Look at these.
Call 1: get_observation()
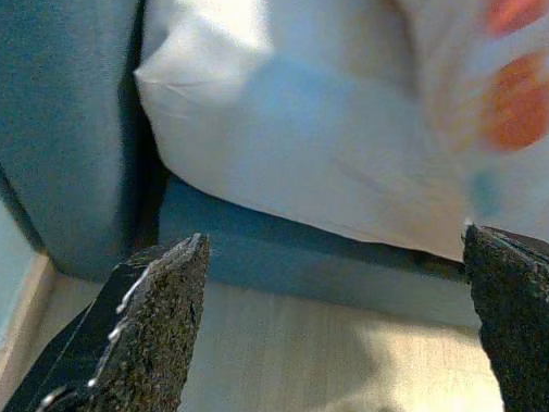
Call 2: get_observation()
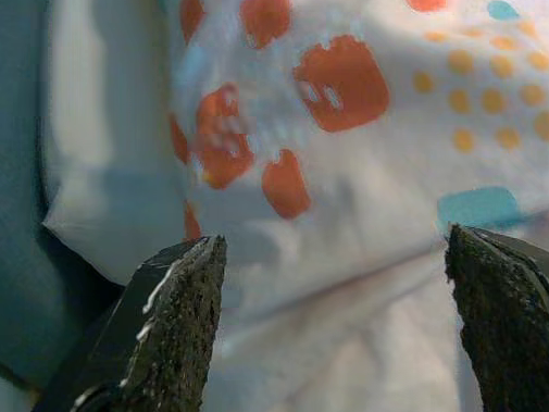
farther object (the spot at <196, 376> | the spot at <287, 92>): the spot at <287, 92>
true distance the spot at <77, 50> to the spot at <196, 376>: 34.3 cm
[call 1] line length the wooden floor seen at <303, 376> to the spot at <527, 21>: 49.9 cm
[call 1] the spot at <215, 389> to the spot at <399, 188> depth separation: 23.0 cm
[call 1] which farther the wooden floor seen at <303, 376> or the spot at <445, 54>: the wooden floor seen at <303, 376>
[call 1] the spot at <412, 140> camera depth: 27.6 cm
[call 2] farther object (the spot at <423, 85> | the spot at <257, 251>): the spot at <257, 251>
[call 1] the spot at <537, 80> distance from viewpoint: 15.6 cm
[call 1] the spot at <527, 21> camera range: 15.7 cm
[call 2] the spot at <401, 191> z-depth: 16.3 cm
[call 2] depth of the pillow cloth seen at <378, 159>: 16.6 cm
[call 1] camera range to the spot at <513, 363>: 8.1 cm
